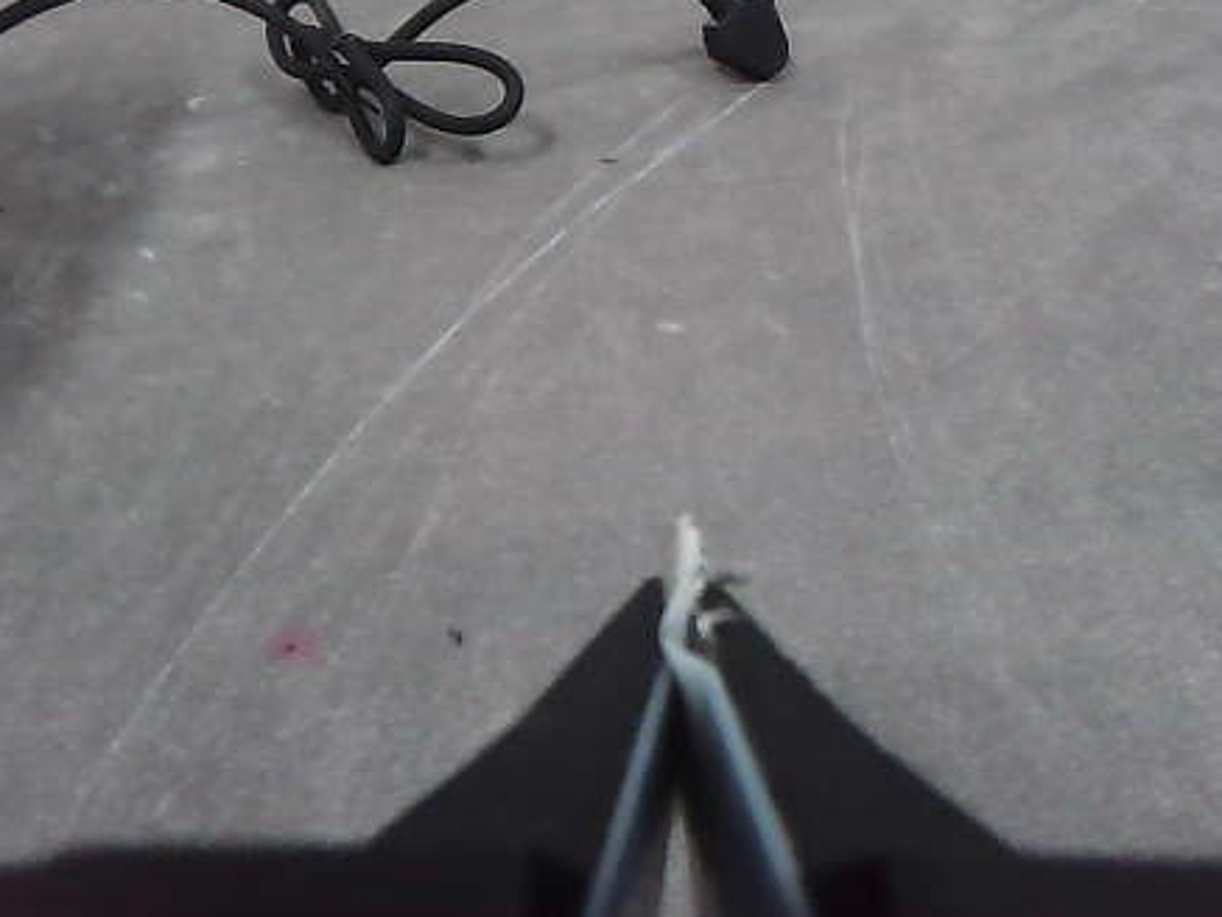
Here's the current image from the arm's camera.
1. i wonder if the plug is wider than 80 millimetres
No
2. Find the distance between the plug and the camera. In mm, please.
550
